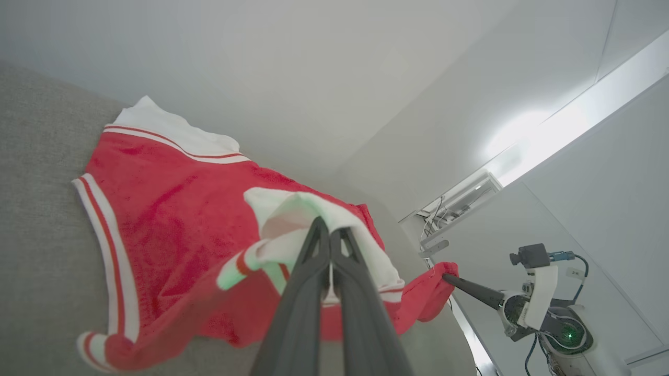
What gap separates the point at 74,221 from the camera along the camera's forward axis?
169mm

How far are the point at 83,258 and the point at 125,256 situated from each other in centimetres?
2.4

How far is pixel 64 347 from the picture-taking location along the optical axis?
0.128 metres

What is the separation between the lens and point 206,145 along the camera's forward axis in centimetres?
32.6

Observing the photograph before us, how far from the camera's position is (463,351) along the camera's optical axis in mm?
487

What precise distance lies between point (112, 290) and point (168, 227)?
61 millimetres

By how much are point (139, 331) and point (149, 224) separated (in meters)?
0.080

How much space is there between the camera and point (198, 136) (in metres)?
0.329

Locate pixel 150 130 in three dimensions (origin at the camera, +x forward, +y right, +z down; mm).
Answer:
(274, -197, -55)

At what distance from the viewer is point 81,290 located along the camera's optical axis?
0.148 m

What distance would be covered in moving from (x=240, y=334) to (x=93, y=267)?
112 mm

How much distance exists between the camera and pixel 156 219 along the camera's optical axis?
0.685ft

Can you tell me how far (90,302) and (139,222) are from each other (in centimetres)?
6.5

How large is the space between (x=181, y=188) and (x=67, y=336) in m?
0.140

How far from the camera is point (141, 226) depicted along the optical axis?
0.197 m

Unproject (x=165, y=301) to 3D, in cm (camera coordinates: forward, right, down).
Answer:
(17.5, -11.5, 8.4)

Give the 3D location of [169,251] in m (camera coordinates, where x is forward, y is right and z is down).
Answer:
(0.200, -0.128, 0.056)

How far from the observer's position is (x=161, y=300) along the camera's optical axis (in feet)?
0.571
